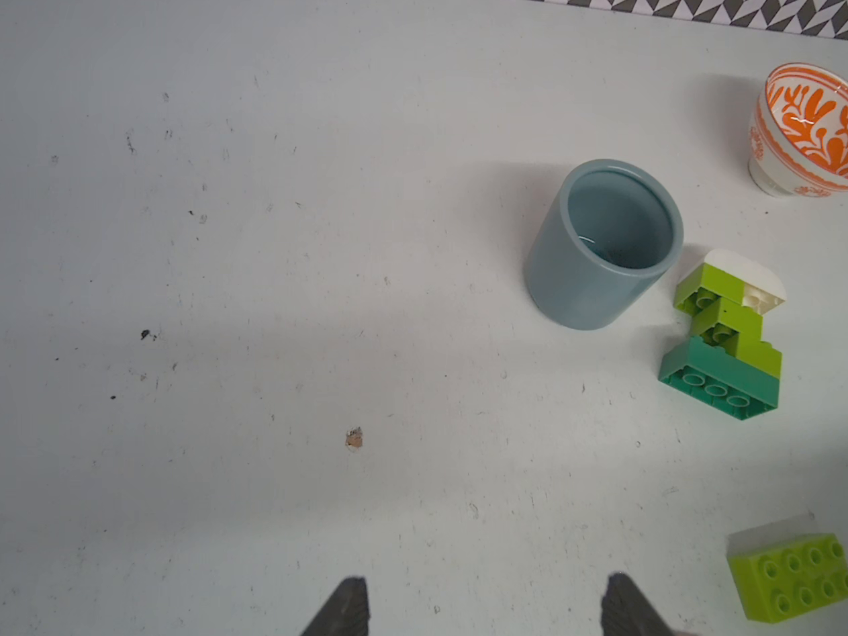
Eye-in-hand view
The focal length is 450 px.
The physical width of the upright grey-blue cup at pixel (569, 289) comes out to 7 centimeters.
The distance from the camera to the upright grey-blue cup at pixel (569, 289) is 27 centimeters.
